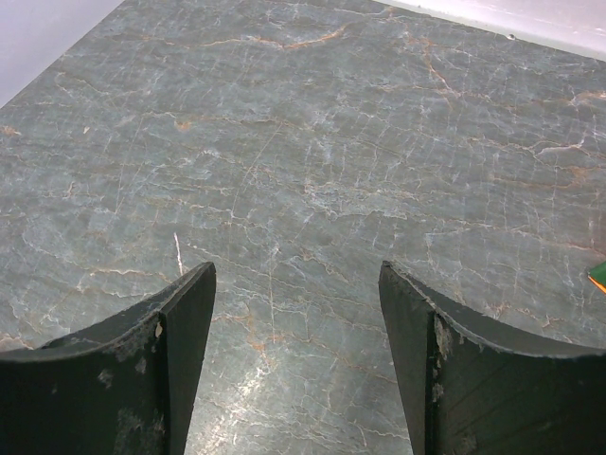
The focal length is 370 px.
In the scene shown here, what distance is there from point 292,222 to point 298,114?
12.7 cm

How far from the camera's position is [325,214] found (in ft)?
1.095

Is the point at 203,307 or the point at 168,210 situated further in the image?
the point at 168,210

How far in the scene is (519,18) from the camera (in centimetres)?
40.2

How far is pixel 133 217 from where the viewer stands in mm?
367

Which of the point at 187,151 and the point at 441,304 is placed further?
the point at 187,151

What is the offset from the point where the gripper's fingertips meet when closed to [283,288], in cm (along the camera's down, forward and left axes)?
(3.2, 16.1, 1.3)

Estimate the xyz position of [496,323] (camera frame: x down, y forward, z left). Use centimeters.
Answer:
(2.3, 8.8, -4.7)

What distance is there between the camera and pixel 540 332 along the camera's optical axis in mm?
264

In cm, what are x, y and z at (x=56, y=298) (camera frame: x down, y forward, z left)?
(6.5, 34.2, 22.8)

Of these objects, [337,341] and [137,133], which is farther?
[137,133]

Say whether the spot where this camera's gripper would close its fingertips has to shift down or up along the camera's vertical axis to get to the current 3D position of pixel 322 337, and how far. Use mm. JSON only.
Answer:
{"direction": "down", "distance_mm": 67}

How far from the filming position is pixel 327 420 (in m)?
0.262

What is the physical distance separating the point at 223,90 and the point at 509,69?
1.002 feet

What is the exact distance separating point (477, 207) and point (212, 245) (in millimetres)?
235

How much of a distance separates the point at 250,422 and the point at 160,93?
0.373 metres

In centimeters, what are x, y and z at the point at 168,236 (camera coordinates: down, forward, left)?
(0.8, 35.1, 12.7)

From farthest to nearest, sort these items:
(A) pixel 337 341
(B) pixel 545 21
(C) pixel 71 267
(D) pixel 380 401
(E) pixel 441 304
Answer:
(B) pixel 545 21 > (C) pixel 71 267 > (A) pixel 337 341 > (D) pixel 380 401 > (E) pixel 441 304

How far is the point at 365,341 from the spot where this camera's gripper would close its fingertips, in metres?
0.156

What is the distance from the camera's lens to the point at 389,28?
1.393 feet

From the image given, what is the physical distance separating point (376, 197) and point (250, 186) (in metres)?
0.121

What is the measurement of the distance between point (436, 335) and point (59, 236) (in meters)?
0.398

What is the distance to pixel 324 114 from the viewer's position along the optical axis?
1.263 ft

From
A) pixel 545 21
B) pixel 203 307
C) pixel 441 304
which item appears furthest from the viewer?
pixel 545 21

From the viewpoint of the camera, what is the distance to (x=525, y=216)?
303mm

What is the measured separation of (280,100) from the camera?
1.322ft

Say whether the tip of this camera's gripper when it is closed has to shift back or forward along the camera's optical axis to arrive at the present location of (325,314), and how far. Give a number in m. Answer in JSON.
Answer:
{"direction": "forward", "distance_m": 0.145}
